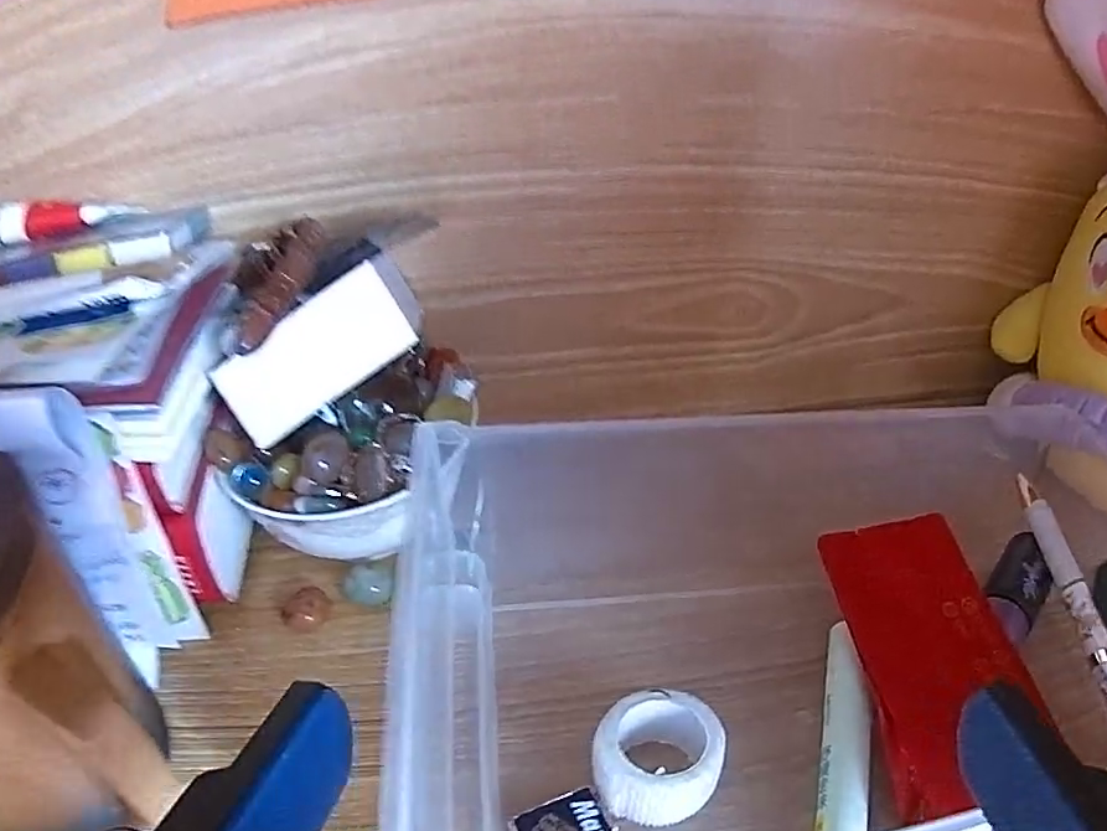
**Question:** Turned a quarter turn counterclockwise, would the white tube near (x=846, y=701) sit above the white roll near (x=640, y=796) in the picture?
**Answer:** yes

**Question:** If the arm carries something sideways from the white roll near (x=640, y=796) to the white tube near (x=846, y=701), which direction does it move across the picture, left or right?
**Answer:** right

